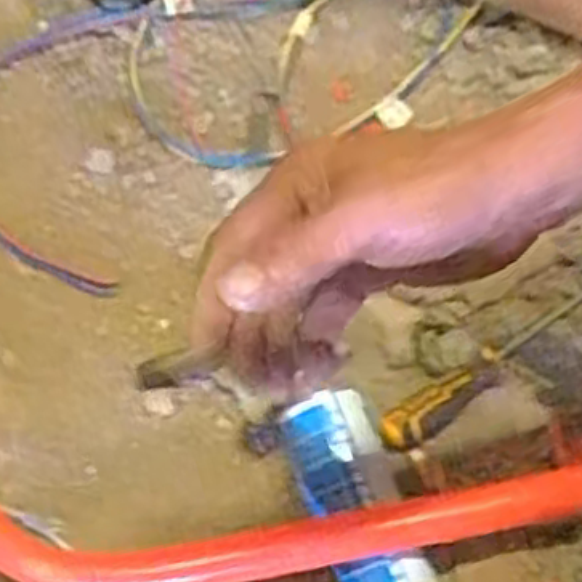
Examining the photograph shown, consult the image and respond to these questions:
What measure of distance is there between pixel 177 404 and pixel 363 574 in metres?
0.21

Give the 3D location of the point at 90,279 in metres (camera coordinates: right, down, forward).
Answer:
(-0.167, -0.009, 0.875)

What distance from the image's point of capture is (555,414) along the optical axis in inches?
32.53

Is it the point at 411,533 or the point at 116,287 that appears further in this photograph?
the point at 116,287

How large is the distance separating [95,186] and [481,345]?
0.36 metres

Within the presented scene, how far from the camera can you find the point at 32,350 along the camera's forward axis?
33.12 inches

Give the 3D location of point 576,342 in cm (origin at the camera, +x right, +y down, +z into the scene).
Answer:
(22.7, 4.2, 84.6)

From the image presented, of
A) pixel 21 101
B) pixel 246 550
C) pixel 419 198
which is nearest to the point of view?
pixel 419 198

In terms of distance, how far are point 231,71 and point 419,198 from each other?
2.054ft

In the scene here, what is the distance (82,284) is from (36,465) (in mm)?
166

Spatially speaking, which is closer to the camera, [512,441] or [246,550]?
[246,550]

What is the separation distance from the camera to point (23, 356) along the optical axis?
2.746ft

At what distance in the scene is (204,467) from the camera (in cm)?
80.0

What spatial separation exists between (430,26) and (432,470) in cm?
44.2

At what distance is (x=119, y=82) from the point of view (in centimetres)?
97.6

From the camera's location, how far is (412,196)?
15.96 inches

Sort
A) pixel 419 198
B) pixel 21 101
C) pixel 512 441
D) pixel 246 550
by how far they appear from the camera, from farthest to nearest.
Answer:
pixel 21 101 > pixel 512 441 > pixel 246 550 > pixel 419 198

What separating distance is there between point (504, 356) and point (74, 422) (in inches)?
13.52

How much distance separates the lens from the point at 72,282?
2.864 ft

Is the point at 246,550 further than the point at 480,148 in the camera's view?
Yes

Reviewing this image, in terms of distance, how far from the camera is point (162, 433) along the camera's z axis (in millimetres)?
813

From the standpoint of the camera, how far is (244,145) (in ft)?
3.15

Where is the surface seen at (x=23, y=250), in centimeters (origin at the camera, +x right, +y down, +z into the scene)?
(-22.3, -3.3, 87.7)
